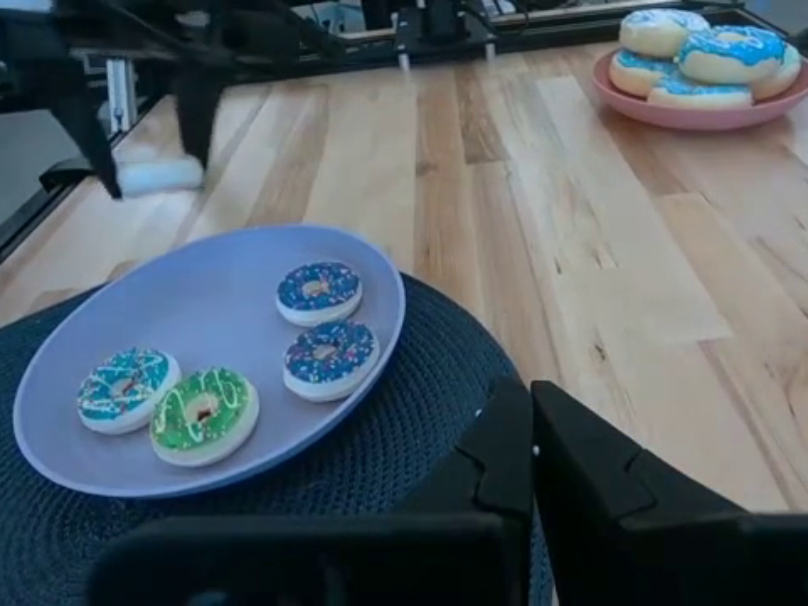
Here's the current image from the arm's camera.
Grasp planning: width of the teal donut at x=127, y=386?
46 mm
I want to know how far the green donut at x=202, y=413 is from the camera.
253 mm
